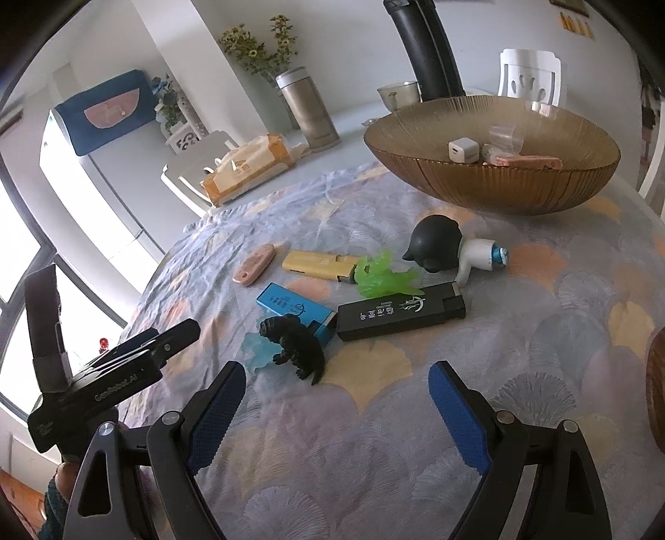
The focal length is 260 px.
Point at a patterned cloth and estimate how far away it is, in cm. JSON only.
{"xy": [415, 415], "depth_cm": 12.0}
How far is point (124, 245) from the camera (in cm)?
86.6
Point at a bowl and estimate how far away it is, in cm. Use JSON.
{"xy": [490, 182], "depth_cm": 12.3}
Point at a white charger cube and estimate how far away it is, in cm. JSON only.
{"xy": [463, 150], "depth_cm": 22.9}
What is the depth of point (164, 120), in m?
0.740
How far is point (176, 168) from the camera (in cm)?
57.6
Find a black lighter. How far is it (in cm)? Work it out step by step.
Pixel: (401, 311)
Opposite edges: (336, 326), (463, 299)
Span in pixels = √((463 − 336)² + (326 − 299)²) = 130 px
Physical span ≈ 8.2 cm
Distance from the camera = focal length × physical span ÷ span in pixels = 260 × 8.2 ÷ 130 = 16.4 cm
